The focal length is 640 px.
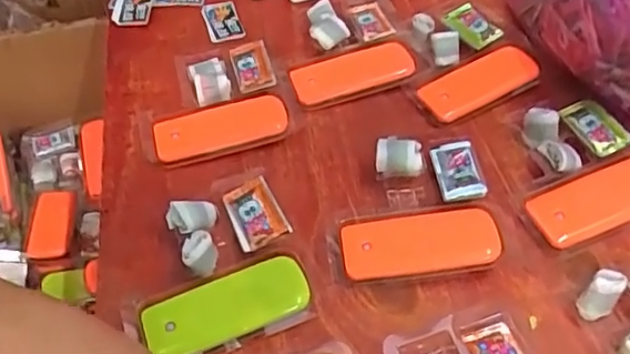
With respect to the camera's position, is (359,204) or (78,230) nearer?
(359,204)

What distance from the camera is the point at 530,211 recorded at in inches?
17.82

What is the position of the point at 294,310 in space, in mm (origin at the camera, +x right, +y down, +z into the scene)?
(-13, 83, 396)

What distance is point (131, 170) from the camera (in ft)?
1.633

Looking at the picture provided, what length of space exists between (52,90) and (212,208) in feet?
1.407

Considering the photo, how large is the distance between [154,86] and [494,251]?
1.044 ft

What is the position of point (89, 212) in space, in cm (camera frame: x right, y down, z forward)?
(-25.6, 4.0, 72.4)

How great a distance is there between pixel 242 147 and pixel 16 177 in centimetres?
49.9

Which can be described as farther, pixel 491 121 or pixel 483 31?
pixel 483 31

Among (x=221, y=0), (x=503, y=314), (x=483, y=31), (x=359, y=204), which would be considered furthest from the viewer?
(x=221, y=0)

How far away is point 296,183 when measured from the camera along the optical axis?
0.480m

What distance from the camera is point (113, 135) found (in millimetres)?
526

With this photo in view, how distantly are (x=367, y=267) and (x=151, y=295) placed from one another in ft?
0.468

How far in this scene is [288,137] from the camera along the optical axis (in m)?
0.501

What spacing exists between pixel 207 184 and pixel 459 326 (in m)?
0.203

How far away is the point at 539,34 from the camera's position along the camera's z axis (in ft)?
1.854

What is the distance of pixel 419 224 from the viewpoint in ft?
1.435

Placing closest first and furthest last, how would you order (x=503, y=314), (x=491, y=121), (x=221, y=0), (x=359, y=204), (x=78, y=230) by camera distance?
(x=503, y=314) < (x=359, y=204) < (x=491, y=121) < (x=221, y=0) < (x=78, y=230)

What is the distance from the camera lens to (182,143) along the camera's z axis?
1.648 ft

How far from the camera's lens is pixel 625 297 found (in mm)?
403

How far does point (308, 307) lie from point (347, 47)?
0.260m

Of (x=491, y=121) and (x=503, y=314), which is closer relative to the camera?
(x=503, y=314)

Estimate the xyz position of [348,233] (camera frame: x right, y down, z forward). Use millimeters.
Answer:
(23, 39, 437)
